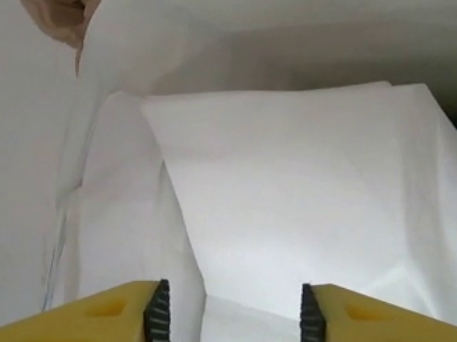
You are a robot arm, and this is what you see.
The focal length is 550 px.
Q: What's the approach-axis offset to the white folded sheet at x=328, y=168 from the fingertips?
a: 2.0cm
b: 7.9cm
c: 3.9cm
A: b
Q: Which way, and how far, should the hand shift sideways to be centered on the white folded sheet at x=328, y=168?
a: left by 3.0cm
b: right by 3.0cm
A: b
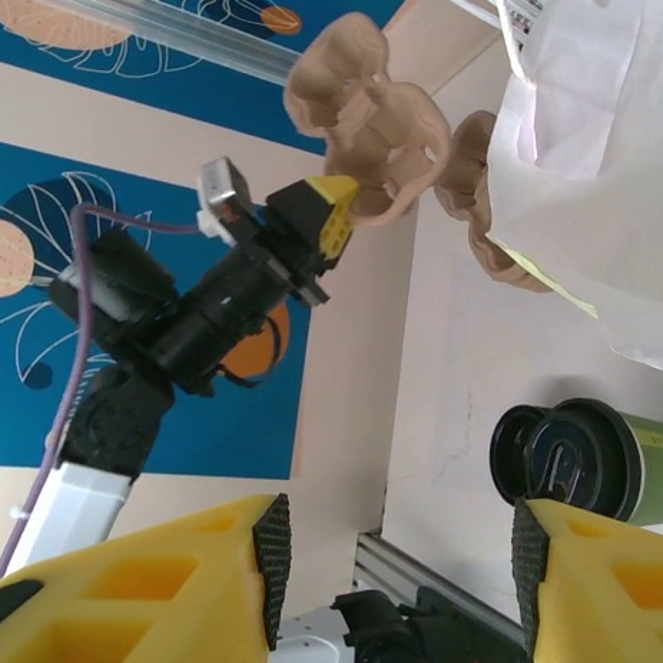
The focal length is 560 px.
Q: What's the approach-axis offset to the coffee at x=662, y=470 from the fingertips?
a: 42.8cm
b: 19.8cm
c: 9.1cm
d: 4.2cm
A: b
Q: Which way, and how far, should the hand shift sideways to be centered on the coffee at x=662, y=470?
a: left by 16.1cm
b: right by 16.1cm
A: b
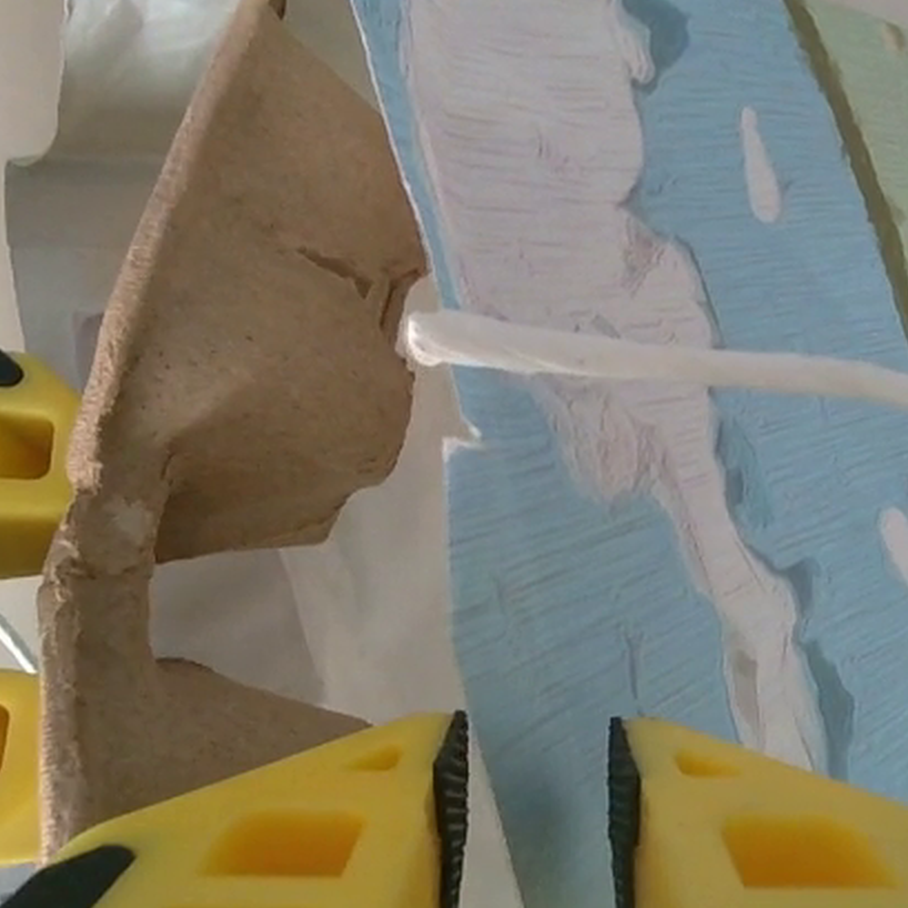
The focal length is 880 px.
Q: What's the approach-axis offset to the bag at x=775, y=487 from the fingertips?
a: 2.5cm
b: 3.8cm
c: 5.8cm
d: 1.7cm
A: c
Q: Which way, and how far, should the hand shift sideways to be centered on the bag at x=775, y=487?
a: right by 4.0cm
b: left by 4.0cm
A: a
